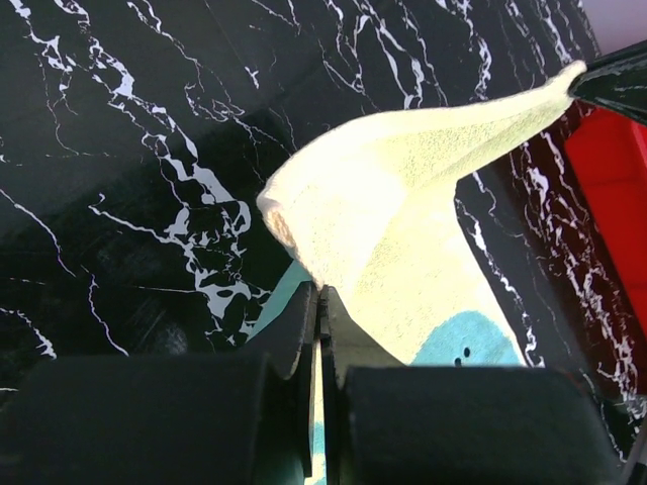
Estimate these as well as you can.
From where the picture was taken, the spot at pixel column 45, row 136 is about 20.3 cm away.
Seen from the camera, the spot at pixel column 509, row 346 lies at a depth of 37.0 cm.
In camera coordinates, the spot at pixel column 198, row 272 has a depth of 23.7 cm.
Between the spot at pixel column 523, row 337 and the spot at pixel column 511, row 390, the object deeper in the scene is the spot at pixel column 523, row 337.
